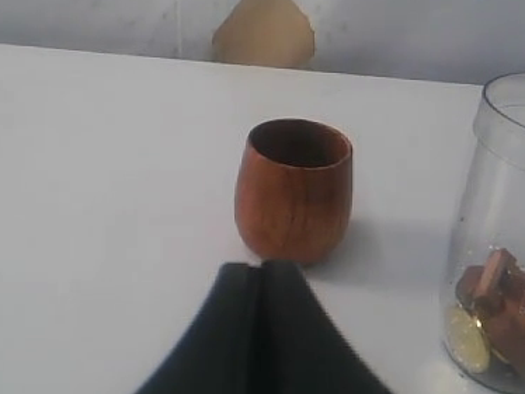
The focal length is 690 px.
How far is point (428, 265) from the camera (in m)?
0.450
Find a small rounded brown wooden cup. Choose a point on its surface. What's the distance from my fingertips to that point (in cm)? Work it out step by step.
Where the fingertips would meet: at (258, 300), depth ≈ 12.0 cm
Small rounded brown wooden cup: at (294, 188), depth ≈ 39.8 cm
Ahead = object depth - fingertip depth = 39.8 - 12.0 = 27.8 cm
Right of the fingertips ≈ 2.5 cm
Down from the fingertips ≈ 1.0 cm
Straight-line distance = √(ahead² + right² + down²) = √(27.8² + 2.5² + 1.0²) = 27.9 cm
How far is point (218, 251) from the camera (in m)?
0.445
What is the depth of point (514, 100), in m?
0.350
